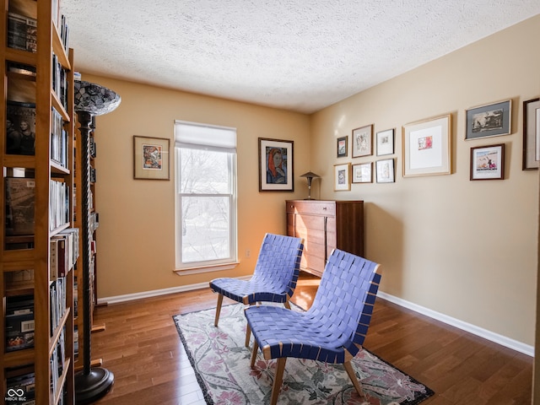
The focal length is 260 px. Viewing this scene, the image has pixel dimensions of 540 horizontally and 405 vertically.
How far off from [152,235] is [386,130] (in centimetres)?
305

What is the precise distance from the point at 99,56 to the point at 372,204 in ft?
10.9

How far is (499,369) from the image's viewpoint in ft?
5.85

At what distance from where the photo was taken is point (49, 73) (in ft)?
3.11

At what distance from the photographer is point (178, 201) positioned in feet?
10.9

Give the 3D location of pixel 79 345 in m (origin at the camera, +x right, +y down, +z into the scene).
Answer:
(-1.31, 0.98, 1.79)

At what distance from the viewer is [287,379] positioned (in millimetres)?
1673

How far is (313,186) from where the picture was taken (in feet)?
13.8

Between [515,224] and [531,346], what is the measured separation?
907 mm

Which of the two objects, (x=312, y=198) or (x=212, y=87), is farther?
(x=312, y=198)

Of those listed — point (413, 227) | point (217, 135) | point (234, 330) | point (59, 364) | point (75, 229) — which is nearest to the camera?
point (59, 364)

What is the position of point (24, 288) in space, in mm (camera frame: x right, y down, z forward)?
(-897, 312, 951)

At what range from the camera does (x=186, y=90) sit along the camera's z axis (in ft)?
10.8

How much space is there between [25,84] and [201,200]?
252 centimetres

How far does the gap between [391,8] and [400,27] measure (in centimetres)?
26

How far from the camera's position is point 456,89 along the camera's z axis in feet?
7.89

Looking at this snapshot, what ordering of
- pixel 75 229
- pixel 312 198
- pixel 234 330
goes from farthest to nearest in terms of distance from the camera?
pixel 312 198 > pixel 234 330 > pixel 75 229

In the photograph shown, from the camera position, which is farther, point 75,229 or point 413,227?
point 413,227

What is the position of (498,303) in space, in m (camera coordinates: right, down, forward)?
(1.87, 0.83, 2.13)

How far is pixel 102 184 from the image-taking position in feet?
9.59

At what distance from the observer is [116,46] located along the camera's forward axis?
7.72 ft

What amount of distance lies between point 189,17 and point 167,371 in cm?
256

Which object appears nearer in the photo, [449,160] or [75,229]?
[75,229]
